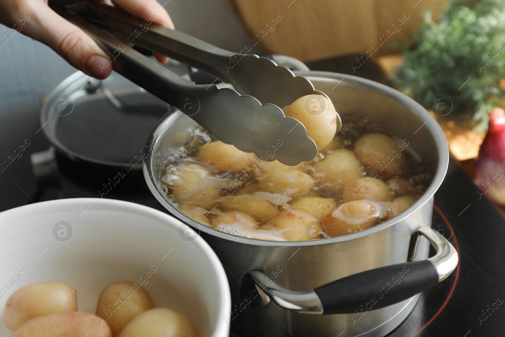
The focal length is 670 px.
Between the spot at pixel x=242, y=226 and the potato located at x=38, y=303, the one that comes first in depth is the potato located at x=38, y=303.
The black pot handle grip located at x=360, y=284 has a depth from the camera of 40.2 cm.
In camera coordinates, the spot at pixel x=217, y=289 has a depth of 38.9 cm.
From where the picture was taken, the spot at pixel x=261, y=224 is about 50.2 cm away.
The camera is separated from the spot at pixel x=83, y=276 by 44.4 cm.
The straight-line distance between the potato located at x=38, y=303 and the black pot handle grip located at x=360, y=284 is 19.6 cm.
